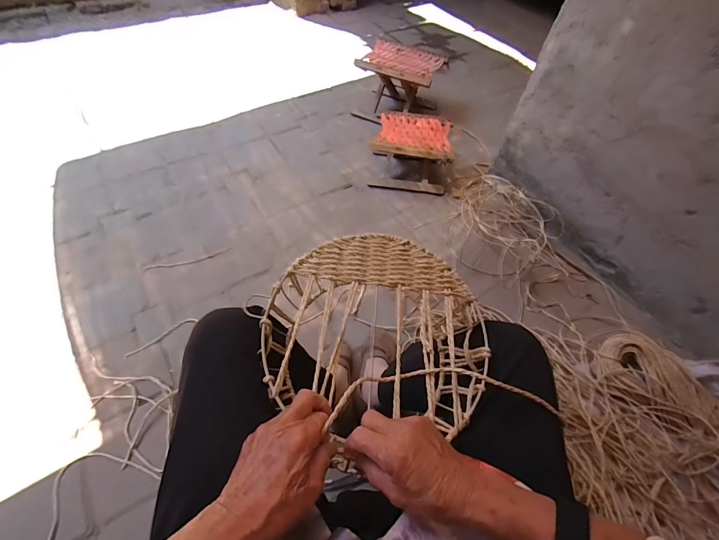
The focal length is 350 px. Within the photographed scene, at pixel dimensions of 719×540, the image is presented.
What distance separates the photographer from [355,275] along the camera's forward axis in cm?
47.7

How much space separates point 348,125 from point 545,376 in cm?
138.9

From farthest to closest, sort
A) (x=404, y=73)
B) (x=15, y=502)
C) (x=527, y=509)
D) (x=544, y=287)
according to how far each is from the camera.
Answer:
(x=404, y=73), (x=544, y=287), (x=15, y=502), (x=527, y=509)

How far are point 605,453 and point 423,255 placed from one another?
75.9 cm

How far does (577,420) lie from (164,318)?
1.103 meters

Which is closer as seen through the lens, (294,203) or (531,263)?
(531,263)

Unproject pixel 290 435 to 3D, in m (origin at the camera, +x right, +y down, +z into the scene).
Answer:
(-0.062, 0.150, 0.320)

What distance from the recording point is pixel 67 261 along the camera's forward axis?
41.30 inches

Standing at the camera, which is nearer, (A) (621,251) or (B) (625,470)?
(B) (625,470)

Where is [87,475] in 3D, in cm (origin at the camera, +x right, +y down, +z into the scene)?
(-56.7, 42.8, 73.6)

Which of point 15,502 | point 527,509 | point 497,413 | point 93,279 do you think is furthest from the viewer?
point 93,279

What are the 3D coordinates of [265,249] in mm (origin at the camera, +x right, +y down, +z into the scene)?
(-299, -65, 1125)

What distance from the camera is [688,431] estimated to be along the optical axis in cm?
84.3

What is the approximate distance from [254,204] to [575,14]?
1.083 metres

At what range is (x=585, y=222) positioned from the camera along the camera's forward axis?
1144 millimetres

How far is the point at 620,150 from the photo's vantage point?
972mm

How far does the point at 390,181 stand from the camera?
4.427 feet

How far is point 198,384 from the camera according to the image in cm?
39.0

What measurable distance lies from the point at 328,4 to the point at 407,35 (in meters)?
0.553

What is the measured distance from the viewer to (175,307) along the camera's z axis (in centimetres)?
99.4

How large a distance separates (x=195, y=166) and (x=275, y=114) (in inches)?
19.68

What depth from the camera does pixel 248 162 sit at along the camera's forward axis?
1375 mm

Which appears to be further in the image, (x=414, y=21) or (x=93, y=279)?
(x=414, y=21)
